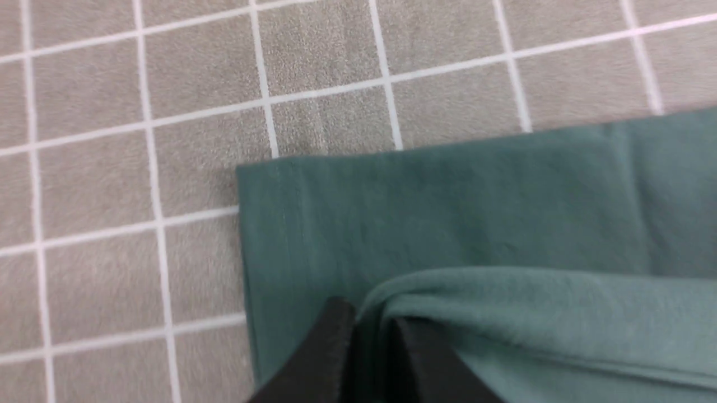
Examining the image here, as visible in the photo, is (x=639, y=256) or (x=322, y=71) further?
(x=322, y=71)

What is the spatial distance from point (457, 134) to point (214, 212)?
90 mm

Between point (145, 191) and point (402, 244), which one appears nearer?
point (402, 244)

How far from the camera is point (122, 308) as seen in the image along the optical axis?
179 mm

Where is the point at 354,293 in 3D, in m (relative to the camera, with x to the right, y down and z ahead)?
(-0.002, 0.027, 0.162)

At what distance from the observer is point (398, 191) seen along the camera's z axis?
16.8 centimetres

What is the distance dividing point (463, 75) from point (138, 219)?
127 millimetres

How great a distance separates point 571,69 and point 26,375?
22.0 cm

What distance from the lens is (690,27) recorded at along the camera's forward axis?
0.17 meters

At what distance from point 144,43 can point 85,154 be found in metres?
0.05

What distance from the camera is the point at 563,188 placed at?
16.1cm

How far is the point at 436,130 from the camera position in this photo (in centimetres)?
17.6

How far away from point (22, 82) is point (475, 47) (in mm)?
177

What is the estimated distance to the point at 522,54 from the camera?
0.18m

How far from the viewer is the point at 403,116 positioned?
0.18 meters

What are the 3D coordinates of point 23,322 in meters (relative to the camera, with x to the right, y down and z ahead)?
(-0.123, 0.041, 0.184)

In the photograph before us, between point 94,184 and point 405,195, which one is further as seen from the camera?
point 94,184

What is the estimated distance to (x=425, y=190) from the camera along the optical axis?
6.59 inches

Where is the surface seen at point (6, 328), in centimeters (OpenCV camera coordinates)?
(-13.0, 4.4, 18.5)

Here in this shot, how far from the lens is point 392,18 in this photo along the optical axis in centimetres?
19.0
